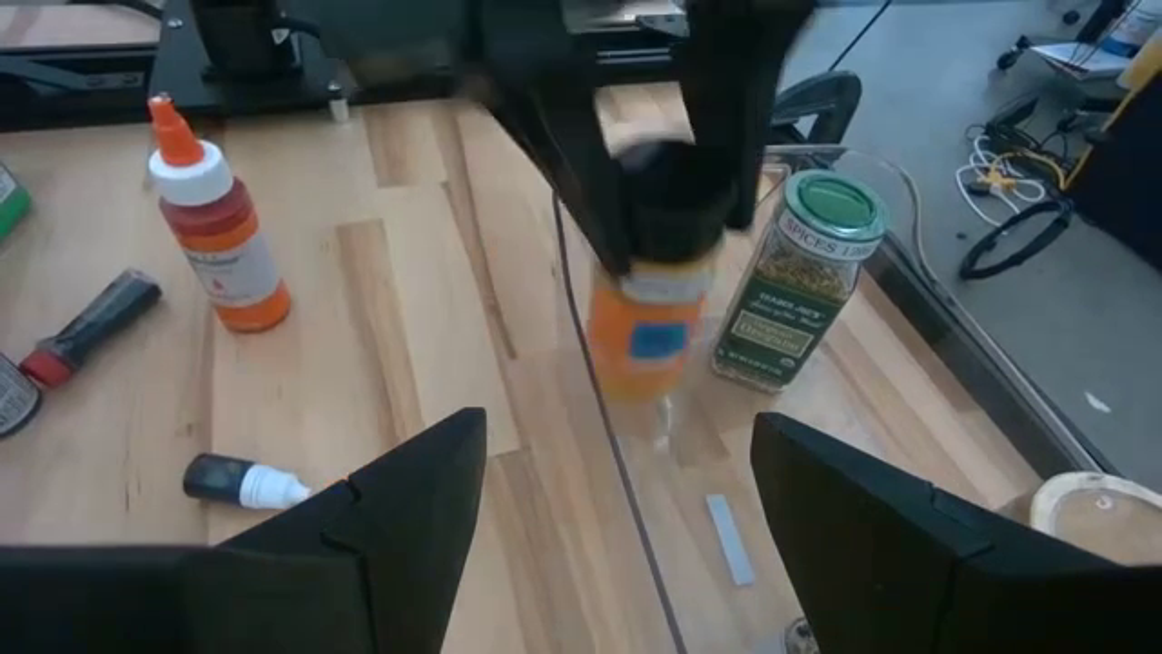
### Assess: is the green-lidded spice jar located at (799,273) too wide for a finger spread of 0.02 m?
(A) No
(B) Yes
(B) Yes

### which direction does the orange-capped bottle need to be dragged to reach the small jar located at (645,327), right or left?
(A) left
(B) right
(B) right

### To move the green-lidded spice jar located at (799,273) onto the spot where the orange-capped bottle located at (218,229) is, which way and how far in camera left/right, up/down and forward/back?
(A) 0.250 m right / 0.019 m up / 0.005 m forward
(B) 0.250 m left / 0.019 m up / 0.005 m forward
(B) 0.250 m left / 0.019 m up / 0.005 m forward

